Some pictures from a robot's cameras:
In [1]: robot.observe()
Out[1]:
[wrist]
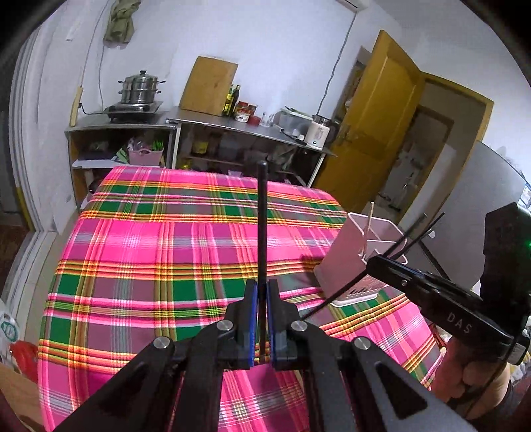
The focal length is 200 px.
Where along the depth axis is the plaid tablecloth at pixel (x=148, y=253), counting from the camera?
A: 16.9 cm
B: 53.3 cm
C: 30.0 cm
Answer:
C
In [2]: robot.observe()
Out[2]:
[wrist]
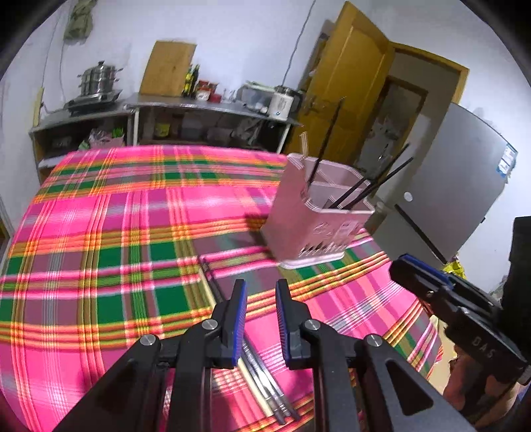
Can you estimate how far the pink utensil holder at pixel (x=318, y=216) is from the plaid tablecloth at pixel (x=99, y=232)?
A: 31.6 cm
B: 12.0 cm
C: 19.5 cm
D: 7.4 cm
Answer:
A
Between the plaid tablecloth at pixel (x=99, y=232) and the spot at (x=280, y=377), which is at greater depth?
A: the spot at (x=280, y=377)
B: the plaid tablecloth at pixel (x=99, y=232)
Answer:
B
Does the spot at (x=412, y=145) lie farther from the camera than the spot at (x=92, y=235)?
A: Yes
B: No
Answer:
A
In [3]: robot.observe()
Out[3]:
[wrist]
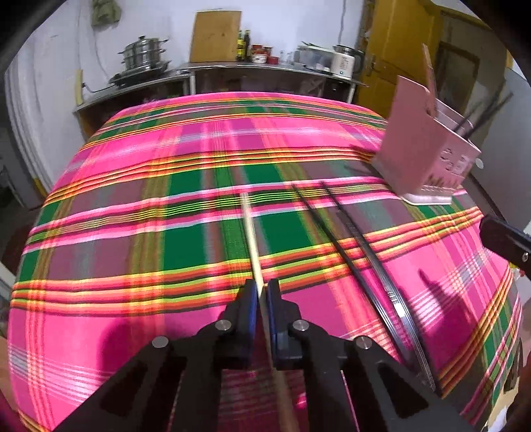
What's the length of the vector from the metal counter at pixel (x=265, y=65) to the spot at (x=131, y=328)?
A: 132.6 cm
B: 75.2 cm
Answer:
A
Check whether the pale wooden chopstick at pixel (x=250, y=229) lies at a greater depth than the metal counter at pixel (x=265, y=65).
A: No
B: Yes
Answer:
A
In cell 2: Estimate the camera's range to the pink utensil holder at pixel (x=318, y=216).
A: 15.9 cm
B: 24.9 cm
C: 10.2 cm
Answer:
B
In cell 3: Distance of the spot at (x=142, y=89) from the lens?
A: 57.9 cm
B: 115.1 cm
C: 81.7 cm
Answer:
C
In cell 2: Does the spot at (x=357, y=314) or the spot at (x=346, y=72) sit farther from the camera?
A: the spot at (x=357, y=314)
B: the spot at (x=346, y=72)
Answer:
B
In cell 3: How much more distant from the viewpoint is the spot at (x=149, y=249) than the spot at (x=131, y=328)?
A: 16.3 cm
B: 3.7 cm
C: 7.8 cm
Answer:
B
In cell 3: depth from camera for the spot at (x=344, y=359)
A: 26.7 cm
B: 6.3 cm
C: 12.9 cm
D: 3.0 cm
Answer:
B
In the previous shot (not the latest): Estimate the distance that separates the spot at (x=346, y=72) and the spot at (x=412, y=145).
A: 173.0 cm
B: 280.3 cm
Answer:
A
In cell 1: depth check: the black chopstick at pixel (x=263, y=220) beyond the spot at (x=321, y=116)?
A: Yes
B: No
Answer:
B
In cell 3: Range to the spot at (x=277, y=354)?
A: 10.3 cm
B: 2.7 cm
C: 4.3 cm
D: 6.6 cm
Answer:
D
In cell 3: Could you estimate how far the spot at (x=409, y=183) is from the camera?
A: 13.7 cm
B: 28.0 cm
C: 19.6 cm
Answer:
C
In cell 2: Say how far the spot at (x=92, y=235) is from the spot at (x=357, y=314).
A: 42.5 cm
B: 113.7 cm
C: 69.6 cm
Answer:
A
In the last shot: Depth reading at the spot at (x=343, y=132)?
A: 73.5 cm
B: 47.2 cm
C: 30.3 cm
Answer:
C
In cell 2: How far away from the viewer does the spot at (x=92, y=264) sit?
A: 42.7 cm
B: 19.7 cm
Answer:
B
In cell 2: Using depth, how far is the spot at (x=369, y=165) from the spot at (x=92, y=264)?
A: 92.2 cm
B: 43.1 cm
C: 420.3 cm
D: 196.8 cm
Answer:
C
